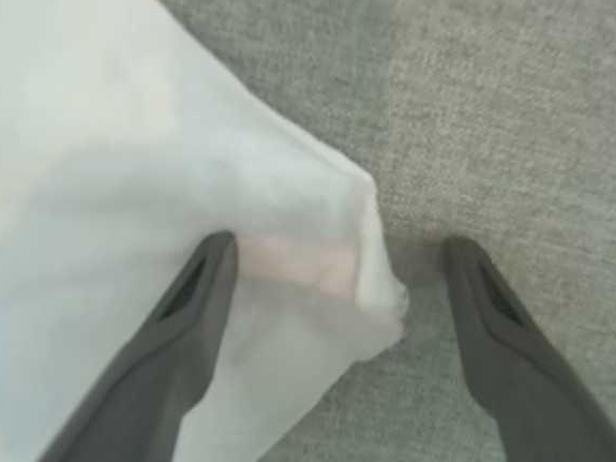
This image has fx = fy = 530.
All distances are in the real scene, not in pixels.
Between the spot at pixel (614,408) and the spot at pixel (433,352), the distance is 4 centimeters.
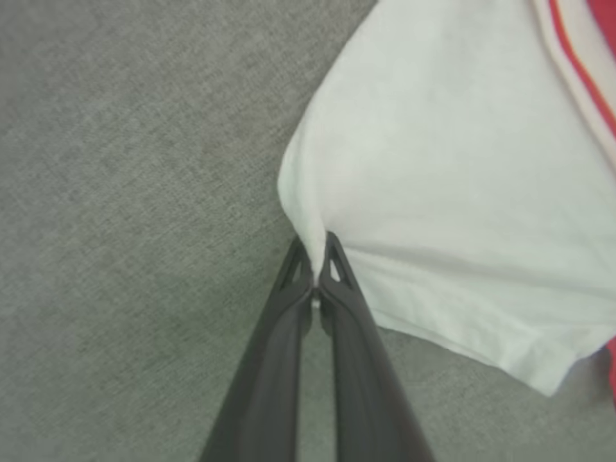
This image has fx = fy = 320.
Between the spot at pixel (611,414) and the spot at pixel (445,310), the distance is 9 centimeters.
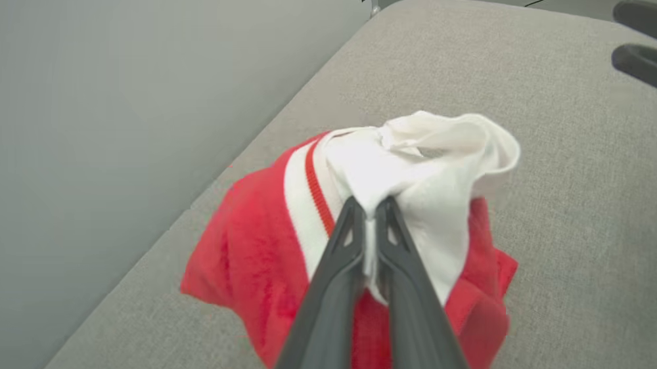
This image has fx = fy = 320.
Between the spot at pixel (495,38) and the spot at pixel (548,110), the distance is 16 centimeters.
